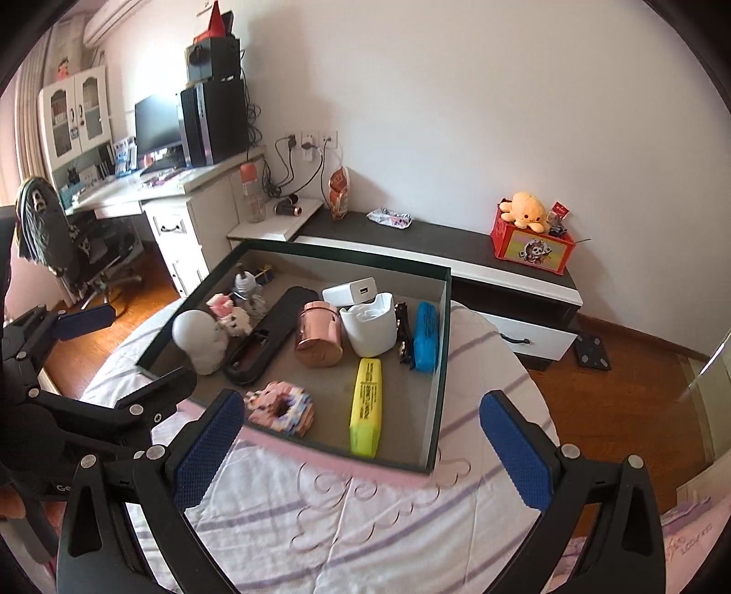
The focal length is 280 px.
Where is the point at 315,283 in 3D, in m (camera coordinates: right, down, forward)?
(-0.060, -0.039, 0.377)

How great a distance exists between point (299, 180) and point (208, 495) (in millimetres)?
1312

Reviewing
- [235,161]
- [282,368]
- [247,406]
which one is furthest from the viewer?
[235,161]

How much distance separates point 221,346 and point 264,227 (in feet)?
3.082

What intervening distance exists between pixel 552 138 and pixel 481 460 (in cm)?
122.4

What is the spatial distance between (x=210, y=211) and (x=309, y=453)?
41.45 inches

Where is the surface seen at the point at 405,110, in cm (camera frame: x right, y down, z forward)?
(18.1, -81.1, 90.5)

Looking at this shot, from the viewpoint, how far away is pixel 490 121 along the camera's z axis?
0.835 m

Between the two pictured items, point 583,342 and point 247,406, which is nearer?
point 247,406

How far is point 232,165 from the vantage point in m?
0.973

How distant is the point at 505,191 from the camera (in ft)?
3.321

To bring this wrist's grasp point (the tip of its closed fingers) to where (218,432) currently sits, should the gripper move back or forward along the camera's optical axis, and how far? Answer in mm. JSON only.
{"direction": "back", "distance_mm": 43}

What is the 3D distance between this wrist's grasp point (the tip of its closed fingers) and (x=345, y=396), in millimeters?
137

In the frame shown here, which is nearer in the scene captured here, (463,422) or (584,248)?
(463,422)

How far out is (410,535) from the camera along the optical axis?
6.54 inches

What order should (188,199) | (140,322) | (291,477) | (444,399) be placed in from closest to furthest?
(291,477) < (444,399) < (188,199) < (140,322)

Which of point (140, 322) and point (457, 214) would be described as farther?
point (140, 322)

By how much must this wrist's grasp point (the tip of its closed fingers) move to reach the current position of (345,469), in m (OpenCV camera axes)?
(-0.012, 0.082, 0.060)

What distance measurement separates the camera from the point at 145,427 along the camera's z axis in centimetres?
8.9

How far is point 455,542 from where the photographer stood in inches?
6.20

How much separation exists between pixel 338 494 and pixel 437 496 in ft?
0.263

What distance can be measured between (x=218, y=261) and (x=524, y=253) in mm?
1251

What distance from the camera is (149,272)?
1.625 metres

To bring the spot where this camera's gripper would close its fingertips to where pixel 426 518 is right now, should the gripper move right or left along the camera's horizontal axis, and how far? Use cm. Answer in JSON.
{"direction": "right", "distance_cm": 5.1}

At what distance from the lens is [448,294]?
28.9cm

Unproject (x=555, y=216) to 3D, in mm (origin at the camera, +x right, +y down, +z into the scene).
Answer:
(851, -420, 963)

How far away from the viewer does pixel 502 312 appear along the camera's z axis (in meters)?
0.973
